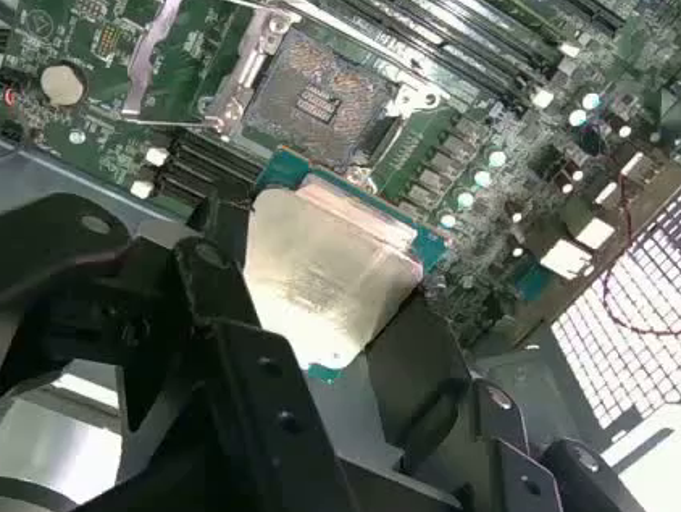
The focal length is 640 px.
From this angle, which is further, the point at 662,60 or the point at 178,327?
the point at 662,60

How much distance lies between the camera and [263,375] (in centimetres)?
8.1

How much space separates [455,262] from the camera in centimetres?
37.4

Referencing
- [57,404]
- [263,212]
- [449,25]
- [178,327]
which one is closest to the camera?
[178,327]

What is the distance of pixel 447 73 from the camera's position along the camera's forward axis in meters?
0.317

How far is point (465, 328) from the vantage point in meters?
0.400

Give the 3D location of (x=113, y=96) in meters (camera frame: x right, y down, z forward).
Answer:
(-0.112, -0.079, 0.311)

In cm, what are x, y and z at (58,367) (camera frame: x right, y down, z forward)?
(-4.4, 1.7, 9.6)

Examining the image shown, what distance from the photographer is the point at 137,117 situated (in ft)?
1.038

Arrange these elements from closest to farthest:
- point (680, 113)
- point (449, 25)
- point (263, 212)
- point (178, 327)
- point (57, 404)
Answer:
1. point (178, 327)
2. point (263, 212)
3. point (57, 404)
4. point (449, 25)
5. point (680, 113)

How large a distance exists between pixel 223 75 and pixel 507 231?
0.174 meters

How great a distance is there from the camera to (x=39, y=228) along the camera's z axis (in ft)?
0.294

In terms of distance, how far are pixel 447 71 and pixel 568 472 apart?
241 mm

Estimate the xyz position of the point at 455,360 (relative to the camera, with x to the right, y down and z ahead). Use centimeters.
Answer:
(2.3, 2.1, 12.9)

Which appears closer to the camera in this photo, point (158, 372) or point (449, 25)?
point (158, 372)

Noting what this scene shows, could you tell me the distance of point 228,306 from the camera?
0.319 ft

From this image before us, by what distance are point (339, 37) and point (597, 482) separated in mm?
243

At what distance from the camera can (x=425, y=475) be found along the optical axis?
11.2 centimetres

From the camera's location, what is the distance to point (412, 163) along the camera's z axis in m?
0.340

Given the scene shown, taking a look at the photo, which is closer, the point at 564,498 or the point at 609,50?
the point at 564,498

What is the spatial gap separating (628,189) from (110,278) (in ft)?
0.994

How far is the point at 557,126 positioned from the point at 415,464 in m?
0.257

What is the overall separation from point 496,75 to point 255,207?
0.708 feet
